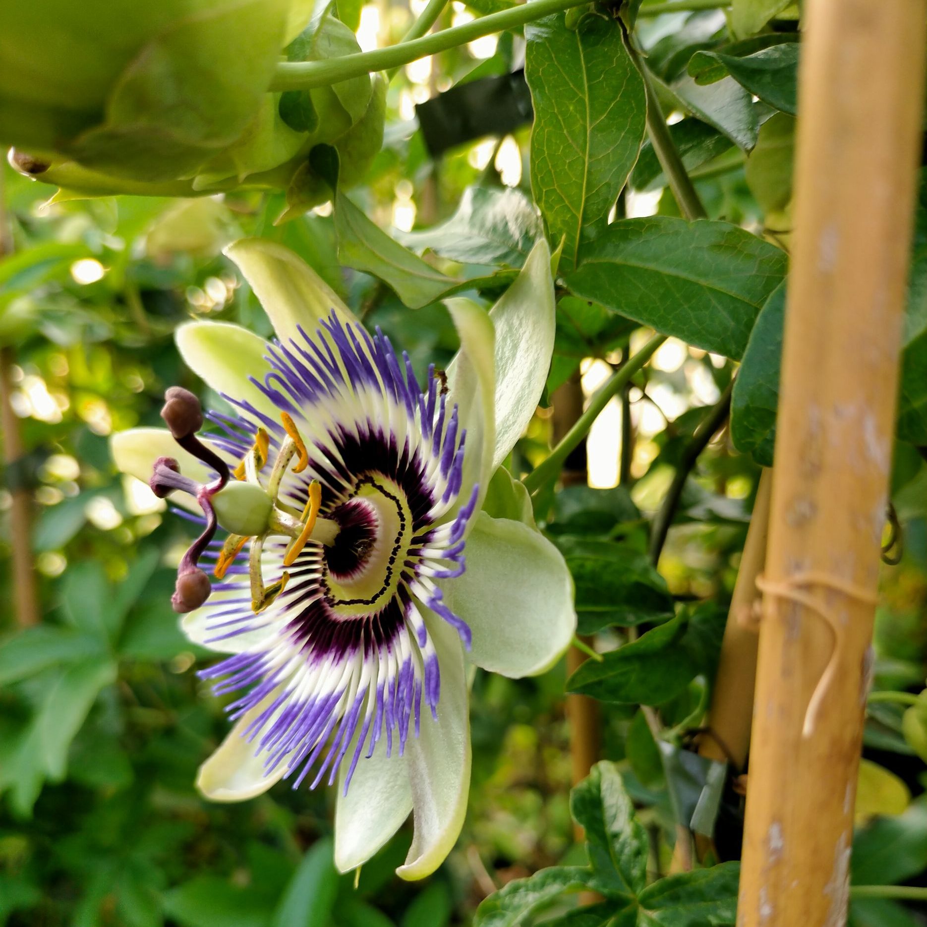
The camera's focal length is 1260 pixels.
For this image, determine the depth of the bamboo cane at pixel x=740, y=648.
[A] 4 in [B] 7 in [C] 24 in [D] 13 in
B

